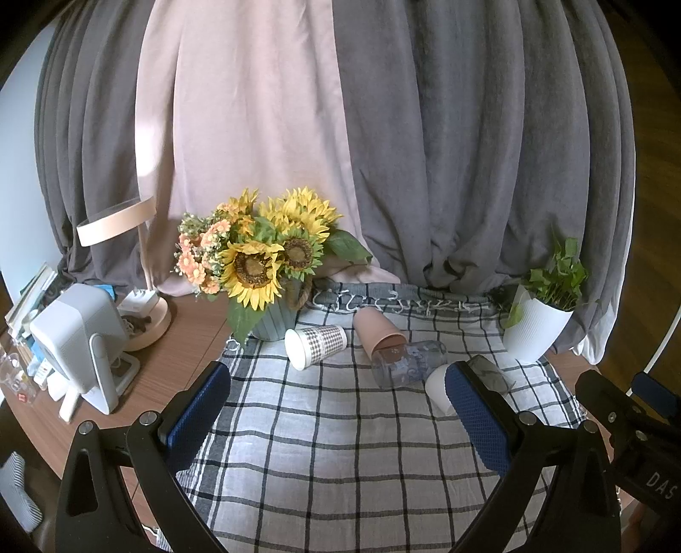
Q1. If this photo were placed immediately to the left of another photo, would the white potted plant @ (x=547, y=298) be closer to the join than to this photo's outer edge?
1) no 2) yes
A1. 2

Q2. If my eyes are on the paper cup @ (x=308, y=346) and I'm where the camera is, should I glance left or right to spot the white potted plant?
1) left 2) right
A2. 2

